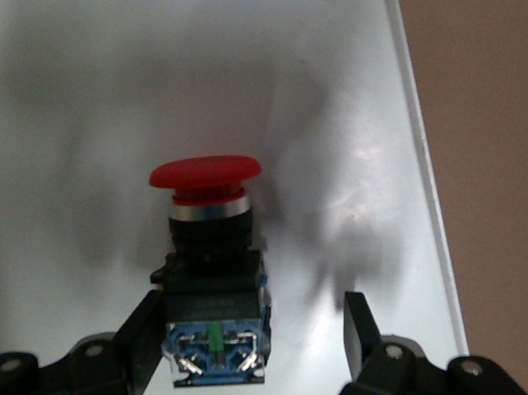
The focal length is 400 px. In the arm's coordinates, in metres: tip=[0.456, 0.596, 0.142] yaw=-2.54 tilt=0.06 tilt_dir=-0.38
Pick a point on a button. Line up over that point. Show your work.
Button: at (206, 174)
Spot straight below the gripper: (259, 309)
Gap right in the image ≈ -0.015 m
Gap up in the image ≈ 0.058 m
Image right, in the arm's axes = (cos(yaw), sin(yaw)) = (cos(-2.54), sin(-2.54)) = (-0.824, -0.566)
Image up, in the arm's axes = (-sin(yaw), cos(yaw)) = (0.566, -0.824)
Move = gap right × image right + gap up × image up = -0.015 × (-0.824, -0.566) + 0.058 × (0.566, -0.824) = (0.045, -0.039) m
New position = tip + move = (0.456, 0.596) + (0.045, -0.039) = (0.501, 0.557) m
Distance to move = √(0.045² + (-0.039)²) = 0.060 m
Lined up already (within 0.02 m)? 0.060 ≥ 0.02, so no
